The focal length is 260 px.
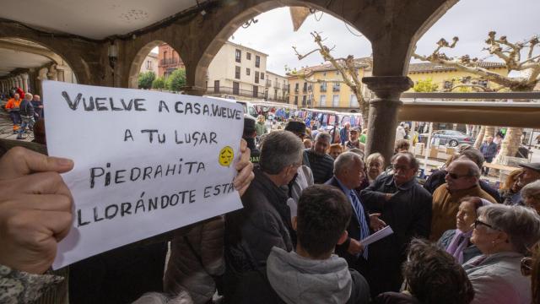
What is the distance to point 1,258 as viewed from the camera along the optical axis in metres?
0.54

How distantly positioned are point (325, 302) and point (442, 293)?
516 mm

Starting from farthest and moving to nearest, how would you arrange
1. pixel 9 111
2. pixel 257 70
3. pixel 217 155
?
pixel 257 70 → pixel 9 111 → pixel 217 155

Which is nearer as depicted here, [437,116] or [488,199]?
[488,199]

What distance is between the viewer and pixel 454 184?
227cm

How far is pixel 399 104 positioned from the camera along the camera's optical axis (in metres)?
3.15

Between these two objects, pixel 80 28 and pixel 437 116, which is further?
pixel 80 28

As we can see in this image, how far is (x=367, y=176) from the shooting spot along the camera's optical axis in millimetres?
3285

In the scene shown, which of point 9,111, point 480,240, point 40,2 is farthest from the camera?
point 9,111

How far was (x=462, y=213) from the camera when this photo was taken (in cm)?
186

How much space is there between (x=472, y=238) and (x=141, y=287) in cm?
196

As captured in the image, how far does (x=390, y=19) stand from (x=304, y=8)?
6.26 ft

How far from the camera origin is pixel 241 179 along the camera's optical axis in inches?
46.0

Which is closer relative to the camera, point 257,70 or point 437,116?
point 437,116

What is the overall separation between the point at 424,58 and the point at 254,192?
25.6ft

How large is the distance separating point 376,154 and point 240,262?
2333 millimetres

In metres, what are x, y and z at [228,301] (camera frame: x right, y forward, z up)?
(-0.26, 1.62, -0.95)

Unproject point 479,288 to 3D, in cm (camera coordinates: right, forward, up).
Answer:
(108, 133, -70)

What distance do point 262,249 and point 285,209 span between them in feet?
1.08

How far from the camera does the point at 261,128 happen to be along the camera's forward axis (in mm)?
9219

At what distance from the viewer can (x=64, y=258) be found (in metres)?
0.66

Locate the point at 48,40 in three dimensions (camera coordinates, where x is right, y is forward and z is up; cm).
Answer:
(-601, 698, 303)

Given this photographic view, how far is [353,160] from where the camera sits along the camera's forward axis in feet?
7.30
